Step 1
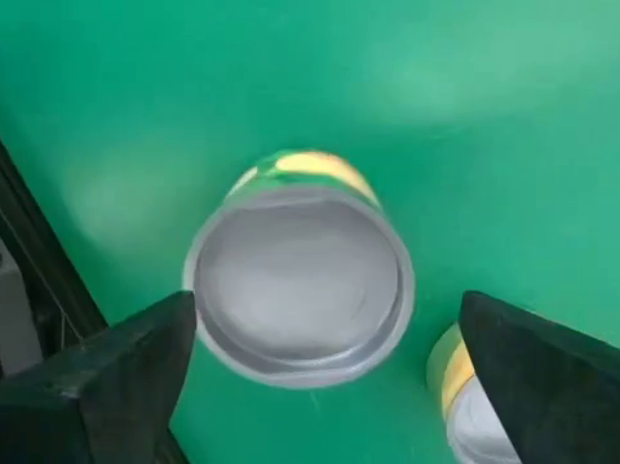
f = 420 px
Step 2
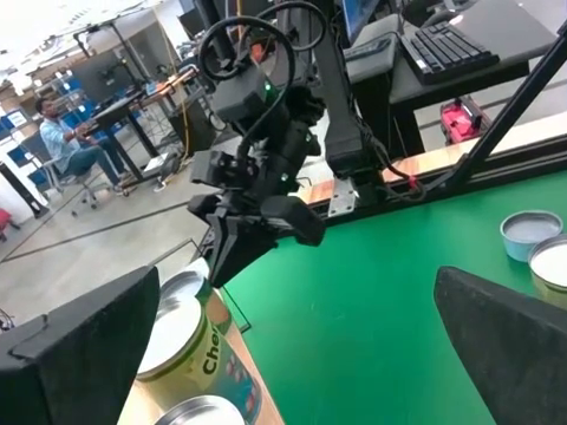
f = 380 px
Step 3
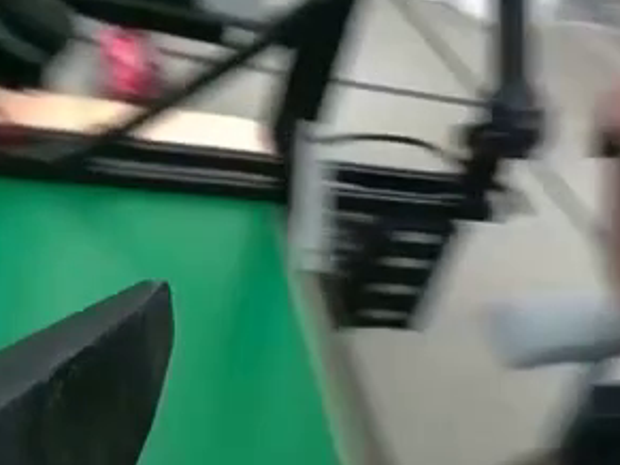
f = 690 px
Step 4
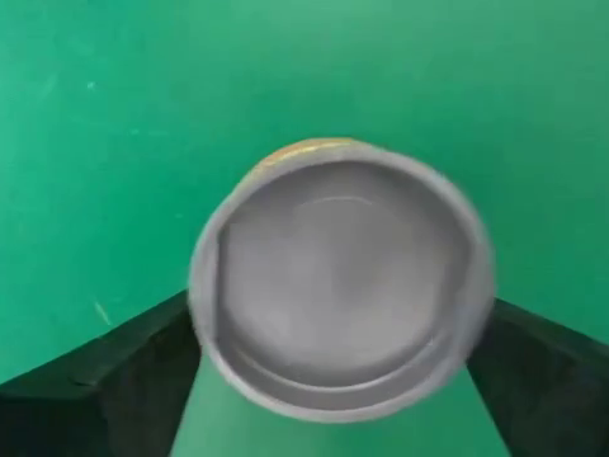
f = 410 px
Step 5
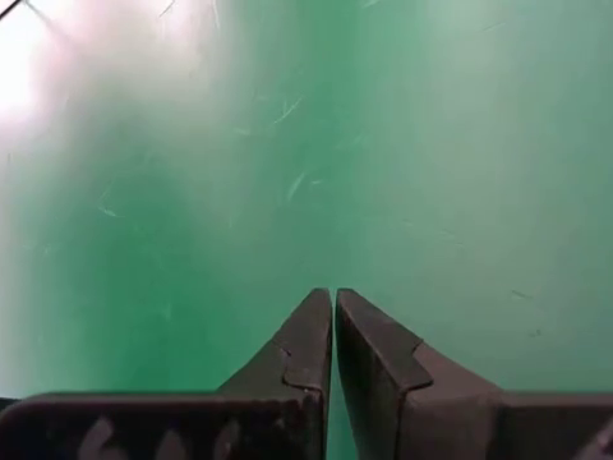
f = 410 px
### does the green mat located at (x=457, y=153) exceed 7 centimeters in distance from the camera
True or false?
True.

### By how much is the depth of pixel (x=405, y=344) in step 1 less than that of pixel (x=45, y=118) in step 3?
55.7 centimeters.

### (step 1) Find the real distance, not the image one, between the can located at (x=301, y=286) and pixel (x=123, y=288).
10.8 centimeters.

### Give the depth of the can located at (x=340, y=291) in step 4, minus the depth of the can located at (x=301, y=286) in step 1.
-2.8 centimeters.

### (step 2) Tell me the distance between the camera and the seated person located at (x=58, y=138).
404.5 centimeters.

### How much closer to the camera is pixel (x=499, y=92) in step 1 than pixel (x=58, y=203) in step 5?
4.3 centimeters.

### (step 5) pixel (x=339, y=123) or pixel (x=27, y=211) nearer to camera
Pixel (x=339, y=123).

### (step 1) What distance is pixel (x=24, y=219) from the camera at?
17.0 centimeters.

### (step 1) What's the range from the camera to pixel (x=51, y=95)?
15.9 centimeters.

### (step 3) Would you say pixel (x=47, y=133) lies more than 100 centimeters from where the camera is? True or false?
False.

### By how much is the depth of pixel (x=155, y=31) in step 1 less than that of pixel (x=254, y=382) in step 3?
41.6 centimeters.

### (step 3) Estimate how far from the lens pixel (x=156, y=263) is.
64.8 centimeters.

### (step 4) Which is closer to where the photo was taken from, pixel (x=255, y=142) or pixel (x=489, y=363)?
Pixel (x=489, y=363).

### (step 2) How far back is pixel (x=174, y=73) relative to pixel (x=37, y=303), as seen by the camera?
181.9 centimeters.

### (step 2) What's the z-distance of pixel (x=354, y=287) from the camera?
57.4 centimeters.

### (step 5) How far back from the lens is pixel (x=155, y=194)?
17.8 centimeters.

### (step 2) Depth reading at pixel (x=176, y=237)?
307.4 centimeters.

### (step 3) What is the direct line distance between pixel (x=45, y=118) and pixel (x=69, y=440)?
74.2 centimeters.

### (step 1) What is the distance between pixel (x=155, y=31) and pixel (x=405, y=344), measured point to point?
17.3 centimeters.

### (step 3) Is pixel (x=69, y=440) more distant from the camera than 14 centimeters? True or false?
False.

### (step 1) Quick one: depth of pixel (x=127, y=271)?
18.8 centimeters.

